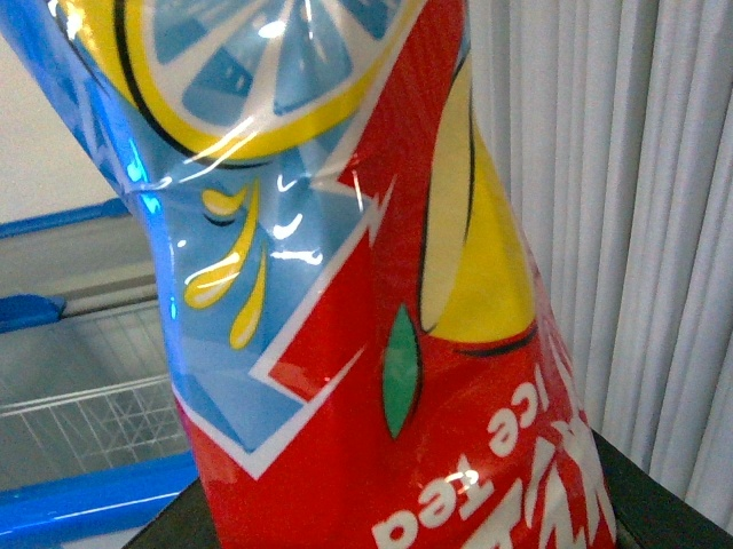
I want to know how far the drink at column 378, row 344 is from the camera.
5.8 centimeters
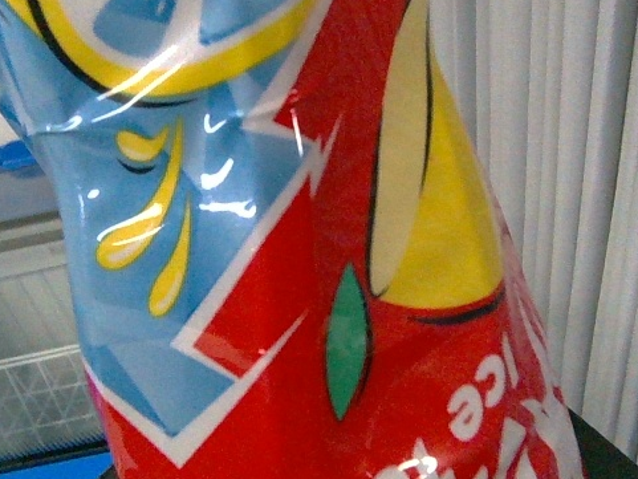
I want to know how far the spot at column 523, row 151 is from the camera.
51.8 centimeters
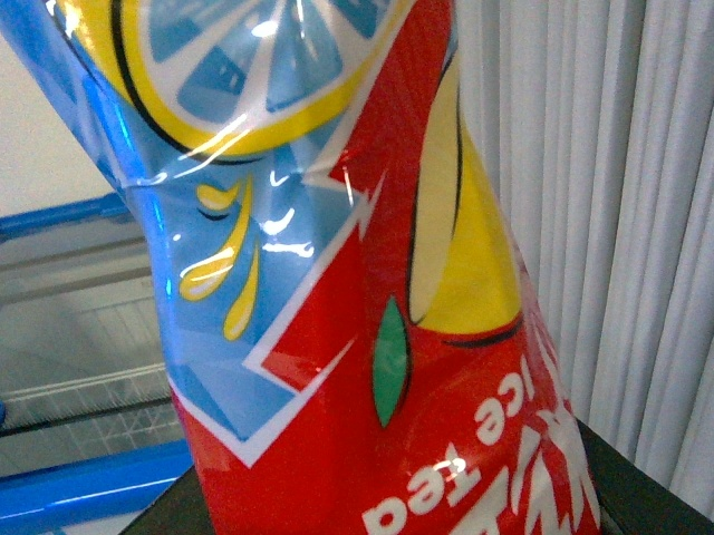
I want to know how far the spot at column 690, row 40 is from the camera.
29.3 centimeters
